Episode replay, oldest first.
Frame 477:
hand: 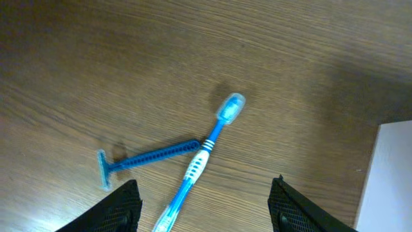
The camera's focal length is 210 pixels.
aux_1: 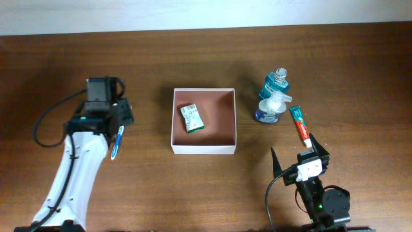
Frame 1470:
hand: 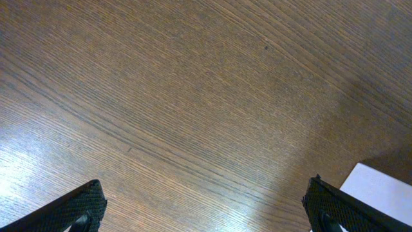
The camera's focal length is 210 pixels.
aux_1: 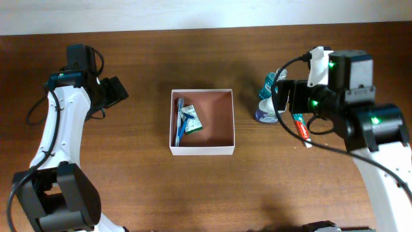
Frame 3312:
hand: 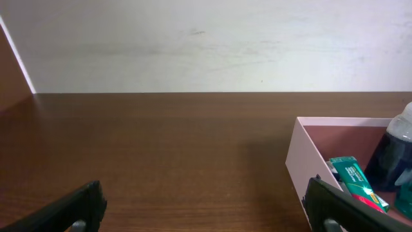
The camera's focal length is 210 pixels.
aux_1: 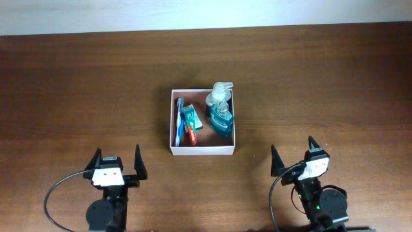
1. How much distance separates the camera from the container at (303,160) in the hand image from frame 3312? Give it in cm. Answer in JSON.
{"answer_cm": 28.4}
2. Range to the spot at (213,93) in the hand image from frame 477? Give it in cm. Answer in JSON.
{"answer_cm": 25.0}
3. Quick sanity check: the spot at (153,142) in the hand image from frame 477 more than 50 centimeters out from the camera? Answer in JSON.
{"answer": false}
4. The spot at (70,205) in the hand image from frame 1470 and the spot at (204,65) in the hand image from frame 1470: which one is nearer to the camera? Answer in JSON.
{"answer": "spot at (70,205) in the hand image from frame 1470"}
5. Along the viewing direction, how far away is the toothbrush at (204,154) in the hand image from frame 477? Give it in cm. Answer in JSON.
{"answer_cm": 22.8}
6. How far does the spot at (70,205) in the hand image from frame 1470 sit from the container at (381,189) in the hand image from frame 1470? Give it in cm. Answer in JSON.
{"answer_cm": 26.4}
